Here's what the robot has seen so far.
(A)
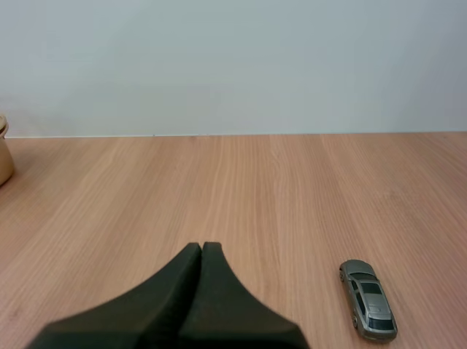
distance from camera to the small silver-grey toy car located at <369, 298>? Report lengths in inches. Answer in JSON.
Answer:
{"value_in": 8.2}
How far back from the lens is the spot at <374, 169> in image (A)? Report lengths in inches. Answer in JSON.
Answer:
{"value_in": 15.2}
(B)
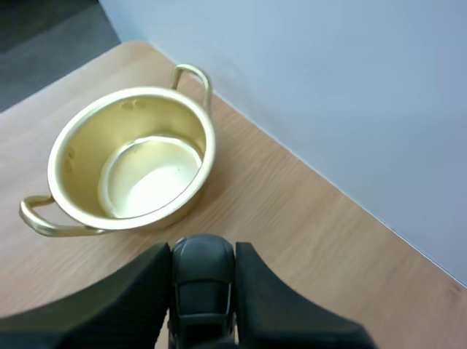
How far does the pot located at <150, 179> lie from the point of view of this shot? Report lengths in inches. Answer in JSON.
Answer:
{"value_in": 13.2}
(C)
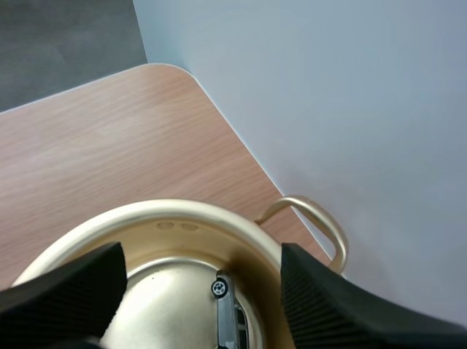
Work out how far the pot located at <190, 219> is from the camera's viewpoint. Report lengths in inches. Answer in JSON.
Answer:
{"value_in": 6.3}
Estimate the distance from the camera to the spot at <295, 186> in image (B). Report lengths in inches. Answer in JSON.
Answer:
{"value_in": 12.6}
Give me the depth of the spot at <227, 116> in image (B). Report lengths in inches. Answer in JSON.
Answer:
{"value_in": 14.8}
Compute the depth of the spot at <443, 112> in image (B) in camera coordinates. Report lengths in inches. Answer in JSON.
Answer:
{"value_in": 6.6}
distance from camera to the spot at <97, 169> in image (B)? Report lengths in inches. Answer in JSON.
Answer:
{"value_in": 12.9}
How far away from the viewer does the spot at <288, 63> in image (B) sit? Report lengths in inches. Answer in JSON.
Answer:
{"value_in": 9.7}
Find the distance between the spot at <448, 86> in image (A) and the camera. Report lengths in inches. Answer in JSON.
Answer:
{"value_in": 16.7}
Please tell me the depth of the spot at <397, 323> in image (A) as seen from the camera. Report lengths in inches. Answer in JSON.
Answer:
{"value_in": 8.5}
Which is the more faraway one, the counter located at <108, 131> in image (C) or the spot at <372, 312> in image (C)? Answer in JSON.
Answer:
{"value": "counter located at <108, 131> in image (C)"}
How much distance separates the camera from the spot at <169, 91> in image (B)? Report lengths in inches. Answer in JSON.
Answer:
{"value_in": 12.0}
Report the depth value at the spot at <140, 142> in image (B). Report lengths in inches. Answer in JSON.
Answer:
{"value_in": 14.0}
